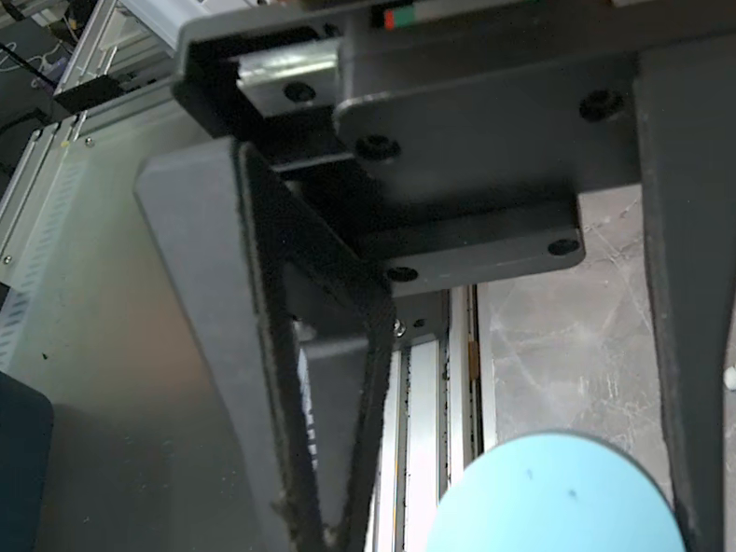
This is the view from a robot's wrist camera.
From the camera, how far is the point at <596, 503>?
Roughly 3 in from the viewpoint.
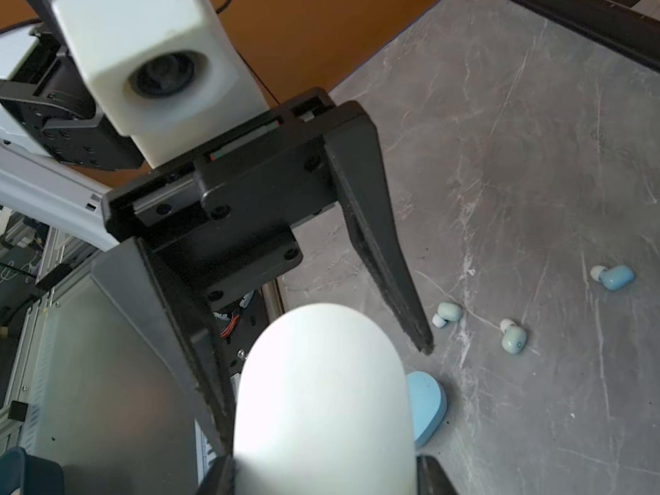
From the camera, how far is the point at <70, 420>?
Roughly 25 in from the viewpoint.
